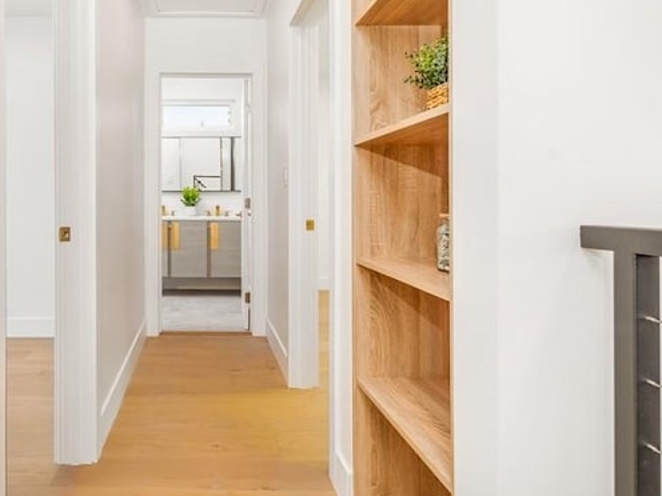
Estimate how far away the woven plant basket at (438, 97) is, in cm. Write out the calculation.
Edge pixels: (448, 83), (426, 108)
True size ≈ 8.6 cm
Apparent size = √((448 - 426)² + (108 - 83)²) = 33 px
Focal length ≈ 730 px
Distance from the camera = focal length · true size / apparent size = 730 · 8.6 / 33 = 190.2 cm
